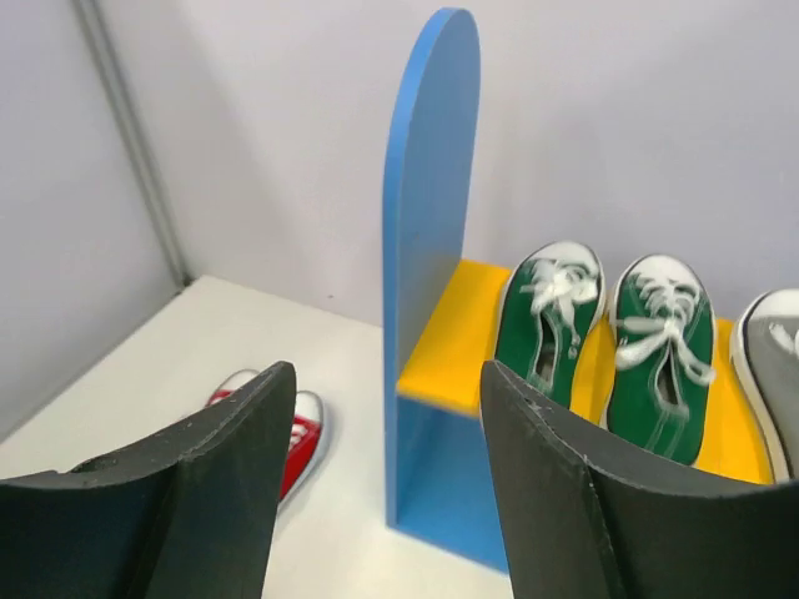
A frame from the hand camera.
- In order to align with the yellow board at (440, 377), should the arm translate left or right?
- Right.
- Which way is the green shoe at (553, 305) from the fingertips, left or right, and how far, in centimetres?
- 12 cm to the right.
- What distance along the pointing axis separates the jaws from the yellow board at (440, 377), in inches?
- 5 in.
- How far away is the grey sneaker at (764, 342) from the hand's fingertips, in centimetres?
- 40 cm.
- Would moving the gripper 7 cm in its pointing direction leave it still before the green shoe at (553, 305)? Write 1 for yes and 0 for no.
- 1
